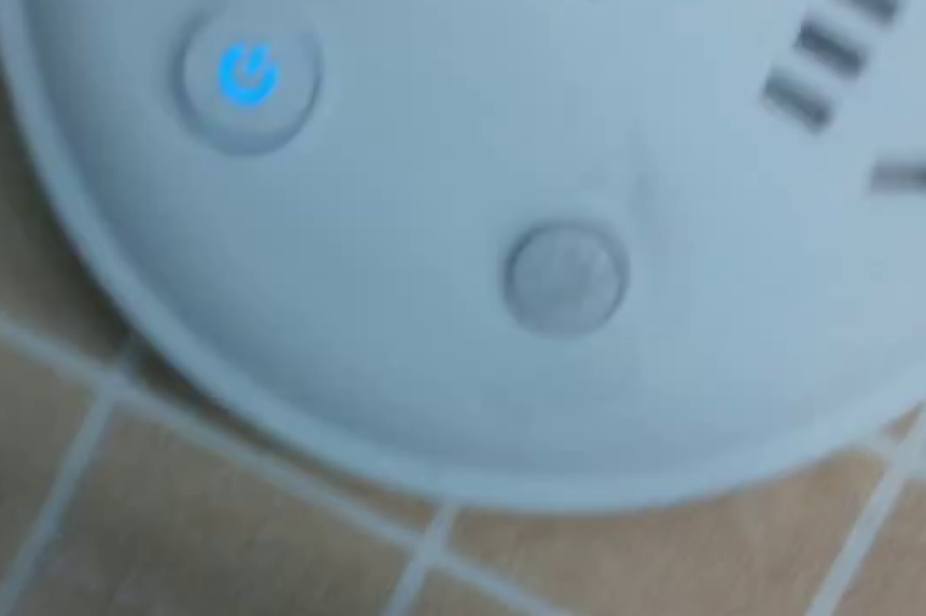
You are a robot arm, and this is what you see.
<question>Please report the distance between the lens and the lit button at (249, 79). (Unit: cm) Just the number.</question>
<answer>17.5</answer>
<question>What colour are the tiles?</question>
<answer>Tan or light brown</answer>
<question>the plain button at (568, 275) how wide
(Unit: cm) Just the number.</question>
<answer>1.3</answer>
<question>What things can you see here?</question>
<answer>A pale rounded device with a glowing power button, a plain round button and some dark slots, set against a tiled surface.</answer>
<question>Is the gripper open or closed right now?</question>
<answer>Can't tell, no gripper is visible</answer>
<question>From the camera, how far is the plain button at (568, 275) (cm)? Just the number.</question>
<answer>17.6</answer>
